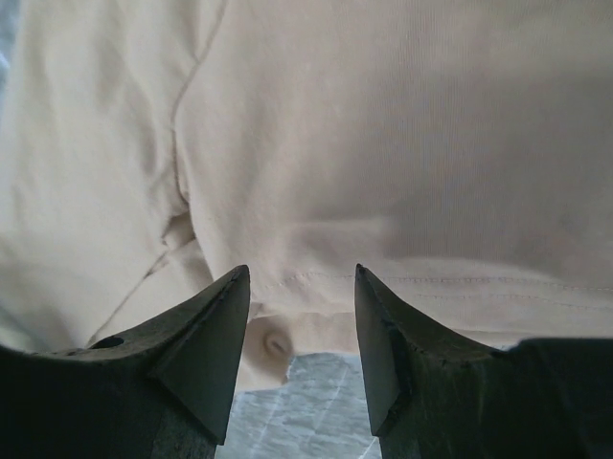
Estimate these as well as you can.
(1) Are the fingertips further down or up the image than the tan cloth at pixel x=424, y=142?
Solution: Down.
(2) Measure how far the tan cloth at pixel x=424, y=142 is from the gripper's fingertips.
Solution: 3 inches.
